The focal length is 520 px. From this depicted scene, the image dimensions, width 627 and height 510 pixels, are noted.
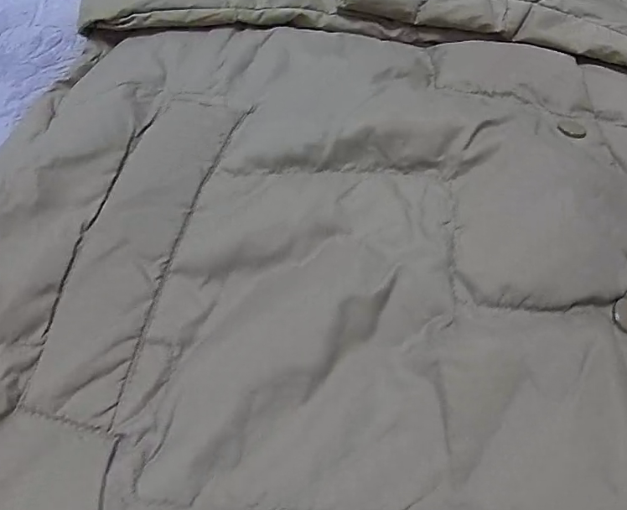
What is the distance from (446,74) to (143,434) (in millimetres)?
219

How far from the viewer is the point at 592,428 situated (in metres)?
0.147

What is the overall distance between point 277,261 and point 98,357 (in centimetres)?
7.3

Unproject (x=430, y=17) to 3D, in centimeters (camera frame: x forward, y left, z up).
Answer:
(27.0, -6.5, 14.0)

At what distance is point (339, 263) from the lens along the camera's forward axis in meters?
0.186

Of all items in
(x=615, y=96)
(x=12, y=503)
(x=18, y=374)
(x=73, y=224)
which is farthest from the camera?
(x=615, y=96)

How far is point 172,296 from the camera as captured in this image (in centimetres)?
18.3

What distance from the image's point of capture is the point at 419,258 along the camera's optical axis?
185 millimetres

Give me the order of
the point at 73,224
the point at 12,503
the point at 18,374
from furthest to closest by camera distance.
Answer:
1. the point at 73,224
2. the point at 18,374
3. the point at 12,503

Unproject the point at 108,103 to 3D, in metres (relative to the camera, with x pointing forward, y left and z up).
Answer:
(0.232, 0.096, 0.079)

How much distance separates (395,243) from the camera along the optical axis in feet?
0.621

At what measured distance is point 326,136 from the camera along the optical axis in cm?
21.4

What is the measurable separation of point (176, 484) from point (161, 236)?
95 millimetres

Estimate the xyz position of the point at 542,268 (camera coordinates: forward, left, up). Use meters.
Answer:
(0.182, -0.085, -0.001)

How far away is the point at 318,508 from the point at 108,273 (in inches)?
4.59

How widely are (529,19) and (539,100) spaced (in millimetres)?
64

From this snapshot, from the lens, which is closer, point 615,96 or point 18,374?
point 18,374

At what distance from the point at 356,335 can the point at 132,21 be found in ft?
0.702

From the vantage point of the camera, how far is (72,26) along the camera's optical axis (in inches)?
11.58

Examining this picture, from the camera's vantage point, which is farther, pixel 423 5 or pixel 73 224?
pixel 423 5

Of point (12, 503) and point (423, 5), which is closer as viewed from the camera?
point (12, 503)

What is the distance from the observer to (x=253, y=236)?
0.194 m

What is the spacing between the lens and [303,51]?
25.6cm
